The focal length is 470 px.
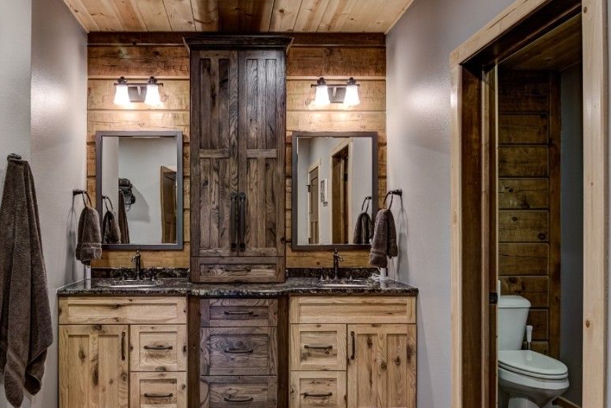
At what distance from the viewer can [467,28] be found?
245cm

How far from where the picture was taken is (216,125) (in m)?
3.13

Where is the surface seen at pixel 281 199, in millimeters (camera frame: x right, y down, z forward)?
(-171, -23, 3159)

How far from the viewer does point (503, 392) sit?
10.4ft

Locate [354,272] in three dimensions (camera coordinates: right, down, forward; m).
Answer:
(0.35, 0.51, 3.51)

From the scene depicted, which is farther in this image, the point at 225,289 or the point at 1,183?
the point at 225,289

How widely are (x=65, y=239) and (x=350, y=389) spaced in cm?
199

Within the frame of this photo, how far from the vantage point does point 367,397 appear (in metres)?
2.86

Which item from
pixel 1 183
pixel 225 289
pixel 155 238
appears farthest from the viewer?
pixel 155 238

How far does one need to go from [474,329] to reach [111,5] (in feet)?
9.40

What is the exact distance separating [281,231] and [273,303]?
0.56 meters

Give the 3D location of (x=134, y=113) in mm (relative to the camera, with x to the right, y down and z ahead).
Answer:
(-1262, -663, 3412)

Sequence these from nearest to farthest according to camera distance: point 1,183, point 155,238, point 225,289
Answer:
point 1,183 < point 225,289 < point 155,238

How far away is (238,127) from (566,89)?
240 cm

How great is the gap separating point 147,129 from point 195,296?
4.55 ft

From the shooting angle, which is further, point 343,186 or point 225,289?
point 343,186

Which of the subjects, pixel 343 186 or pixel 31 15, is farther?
pixel 343 186

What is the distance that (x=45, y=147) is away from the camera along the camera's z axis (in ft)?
8.28

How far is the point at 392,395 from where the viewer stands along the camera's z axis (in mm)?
2884

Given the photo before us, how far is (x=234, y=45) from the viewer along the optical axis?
315cm

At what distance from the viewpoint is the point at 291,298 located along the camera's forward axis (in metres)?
2.86

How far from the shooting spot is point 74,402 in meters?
2.58

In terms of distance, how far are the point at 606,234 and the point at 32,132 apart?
249 centimetres
